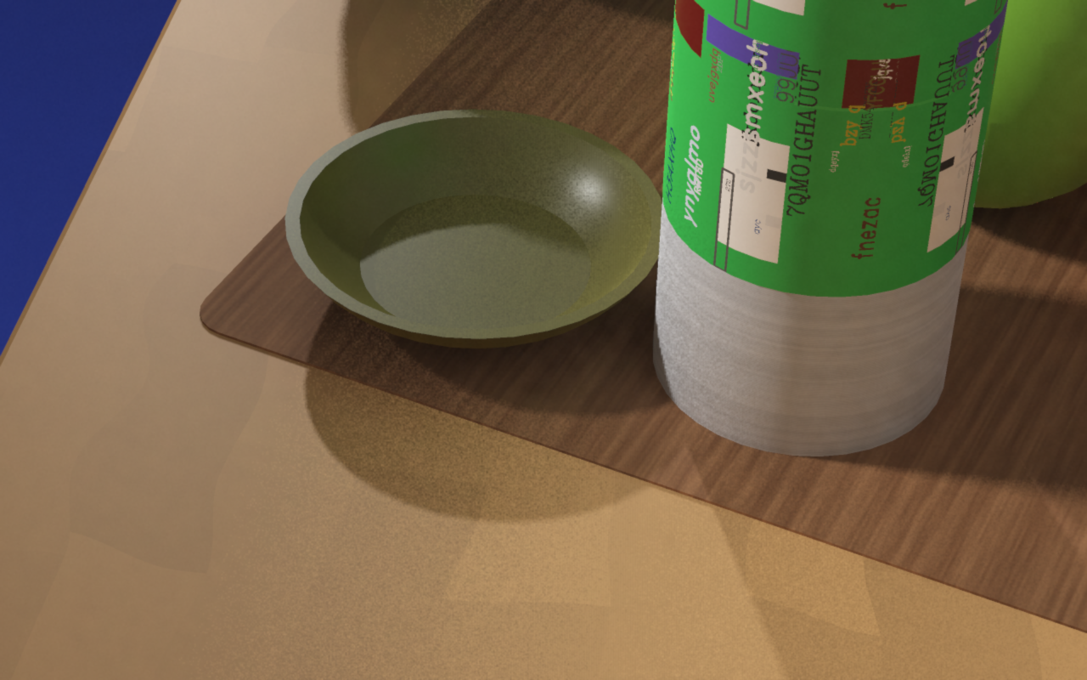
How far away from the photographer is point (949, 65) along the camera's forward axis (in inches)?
17.35

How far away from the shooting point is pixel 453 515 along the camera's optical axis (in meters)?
0.479

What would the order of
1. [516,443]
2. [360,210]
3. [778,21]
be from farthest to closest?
[360,210] → [516,443] → [778,21]

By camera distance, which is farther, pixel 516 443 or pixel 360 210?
pixel 360 210

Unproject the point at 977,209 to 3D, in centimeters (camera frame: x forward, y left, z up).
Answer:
(55.7, -9.6, 2.9)

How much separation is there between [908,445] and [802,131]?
81mm

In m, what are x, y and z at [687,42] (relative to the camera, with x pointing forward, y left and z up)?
(0.455, -0.026, 0.054)

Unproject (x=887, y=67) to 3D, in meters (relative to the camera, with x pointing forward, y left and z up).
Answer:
(0.435, -0.059, 0.047)

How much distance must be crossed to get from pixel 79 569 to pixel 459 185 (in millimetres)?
133

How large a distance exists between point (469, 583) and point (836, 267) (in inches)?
3.51

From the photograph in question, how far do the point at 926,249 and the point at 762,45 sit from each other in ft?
0.185

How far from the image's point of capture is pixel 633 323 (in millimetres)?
523

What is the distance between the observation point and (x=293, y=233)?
20.38 inches

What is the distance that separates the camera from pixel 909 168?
0.451 m

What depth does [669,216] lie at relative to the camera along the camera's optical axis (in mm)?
483

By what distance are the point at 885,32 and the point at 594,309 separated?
0.097m

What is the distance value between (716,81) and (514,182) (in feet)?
0.352

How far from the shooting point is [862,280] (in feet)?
1.527

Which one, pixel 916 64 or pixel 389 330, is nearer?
pixel 916 64

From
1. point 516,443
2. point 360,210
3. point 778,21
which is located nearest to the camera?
point 778,21

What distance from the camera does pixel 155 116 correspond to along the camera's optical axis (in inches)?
22.76

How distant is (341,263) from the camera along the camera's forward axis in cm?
52.6

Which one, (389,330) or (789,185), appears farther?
(389,330)
